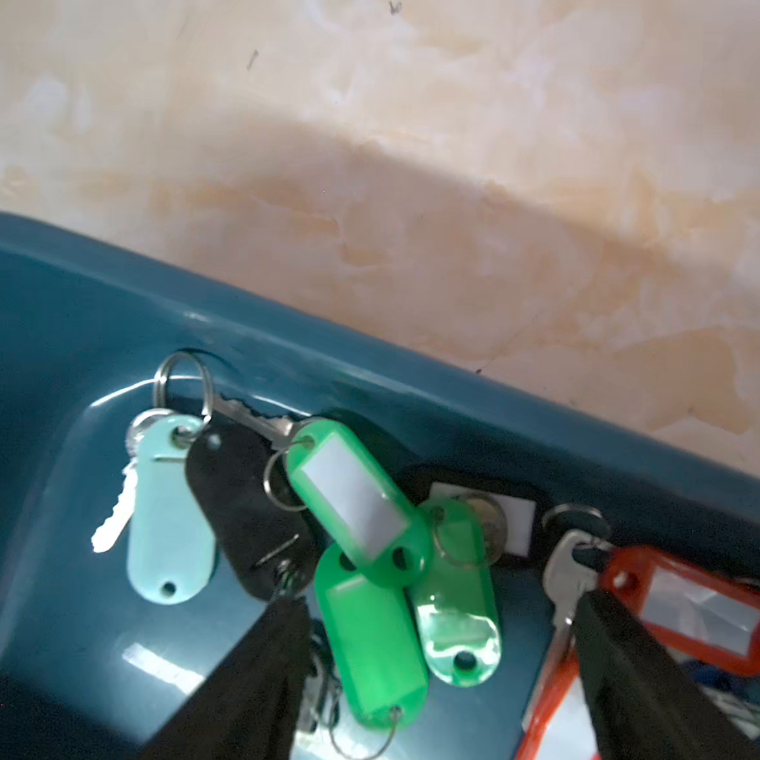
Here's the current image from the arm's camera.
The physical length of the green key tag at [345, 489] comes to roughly 4.9 centimetres.
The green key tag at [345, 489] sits 11.5 centimetres from the camera.
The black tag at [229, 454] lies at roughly 12.1 centimetres from the camera.
